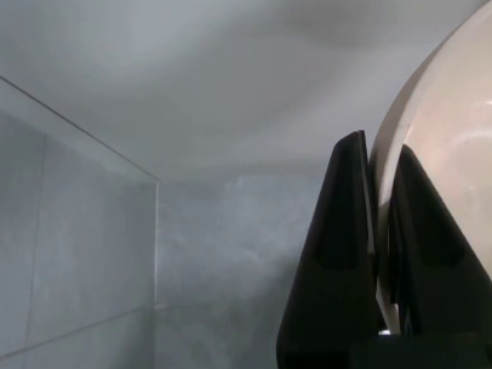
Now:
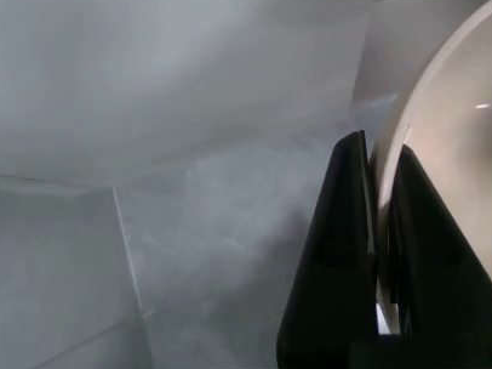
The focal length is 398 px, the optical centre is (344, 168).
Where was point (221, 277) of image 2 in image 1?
[235, 285]
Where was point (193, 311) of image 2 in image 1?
[202, 312]
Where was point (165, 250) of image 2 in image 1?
[190, 250]
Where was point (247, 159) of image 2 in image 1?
[282, 183]
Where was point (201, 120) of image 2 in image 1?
[281, 145]
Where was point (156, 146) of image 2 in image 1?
[231, 157]
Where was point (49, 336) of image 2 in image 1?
[103, 304]
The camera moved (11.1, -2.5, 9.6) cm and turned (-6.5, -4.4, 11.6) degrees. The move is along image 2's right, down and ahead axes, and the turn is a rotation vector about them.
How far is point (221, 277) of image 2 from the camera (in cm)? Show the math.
Match in image 1: (235, 285)
Lens distortion: small
Corrected for the turn = (235, 285) rotated by (6.5, 4.4, -11.6) degrees = (290, 252)
Disparity in x = 290 - 221 = 69 px
Pixels from centre = 290 - 344 = -54 px
Depth = (focal length × move right - pixels from centre × move ahead) / disparity = (398 × 11.1 - (-54) × 9.6) / 69 = (4417.8 - (-518.4)) / 69 = 4936.2 / 69 = 71.5 cm
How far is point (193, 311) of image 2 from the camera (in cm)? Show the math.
Match in image 1: (202, 312)
Lens distortion: small
Corrected for the turn = (202, 312) rotated by (6.5, 4.4, -11.6) degrees = (265, 281)
Disparity in x = 265 - 193 = 72 px
Pixels from centre = 265 - 344 = -79 px
Depth = (focal length × move right - pixels from centre × move ahead) / disparity = (398 × 11.1 - (-79) × 9.6) / 72 = (4417.8 - (-758.4)) / 72 = 5176.2 / 72 = 71.9 cm
